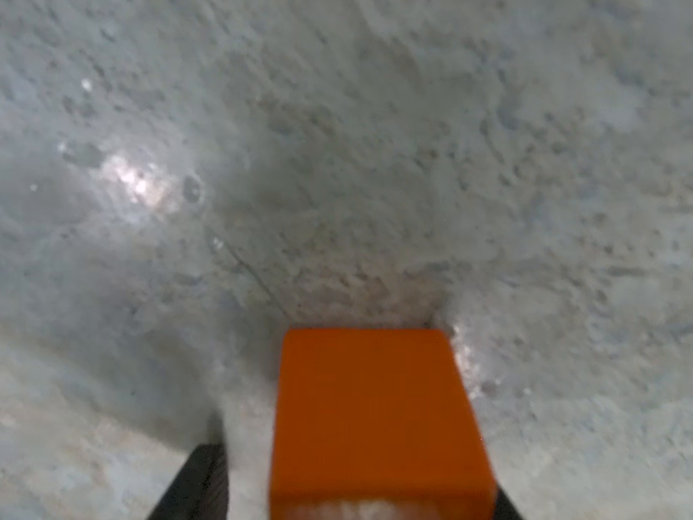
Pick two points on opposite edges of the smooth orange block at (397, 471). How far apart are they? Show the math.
Actual size ≈ 2.9 cm
Edges: (271, 471), (492, 471)
Size in pixels = 492 - 271 = 221 px
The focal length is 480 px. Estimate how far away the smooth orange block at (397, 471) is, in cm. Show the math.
Distance from the camera = focal length * actual size / size in pixels = 480 * 2.9 / 221 = 6.3 cm
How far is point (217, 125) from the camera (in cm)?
7.0
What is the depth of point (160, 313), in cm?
8.3
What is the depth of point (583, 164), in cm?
7.4
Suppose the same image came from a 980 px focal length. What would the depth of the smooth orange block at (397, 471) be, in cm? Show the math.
Distance from the camera = focal length * actual size / size in pixels = 980 * 2.9 / 221 = 12.9 cm
